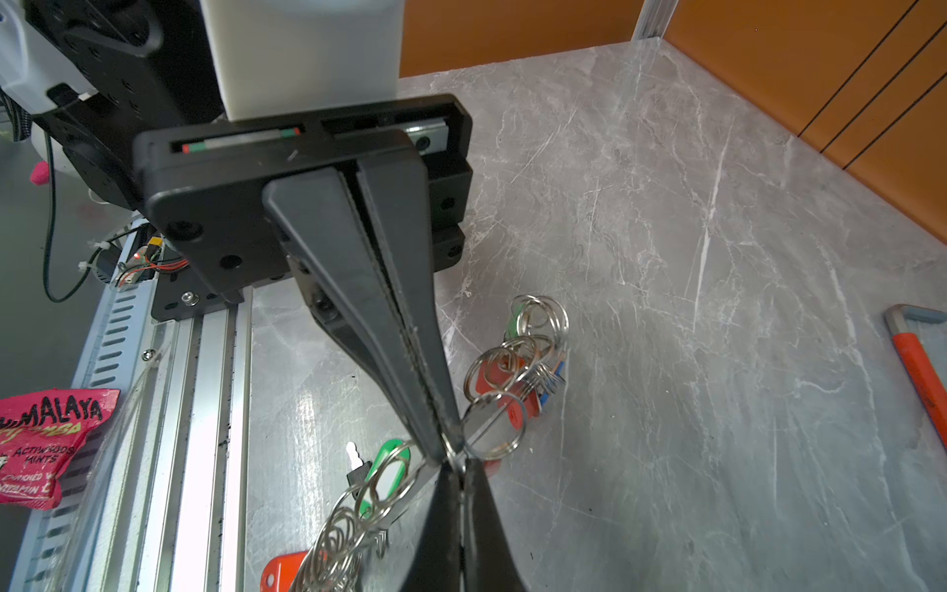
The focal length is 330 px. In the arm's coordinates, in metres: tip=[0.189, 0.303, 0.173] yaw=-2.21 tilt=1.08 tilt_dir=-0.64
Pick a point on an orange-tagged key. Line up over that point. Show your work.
Orange-tagged key: at (281, 570)
Where the gripper would land: (456, 510)
Error right in the picture ≈ -0.107 m
Error up in the picture ≈ -0.030 m
Picture right, in the arm's axes = (cos(yaw), sin(yaw)) = (cos(-2.21), sin(-2.21)) = (-0.597, -0.803)
Picture up, in the arm's axes = (-sin(yaw), cos(yaw)) = (0.803, -0.597)
Move = error right * picture right + error up * picture up = -0.107 * (-0.597, -0.803) + (-0.030) * (0.803, -0.597) = (0.040, 0.104) m
Target = tip + move = (0.189, 0.303) + (0.040, 0.104) = (0.229, 0.407) m
Length of the move = sqrt(0.040^2 + 0.104^2) = 0.111 m
Lined up already (within 0.02 m)? 0.111 >= 0.02, so no
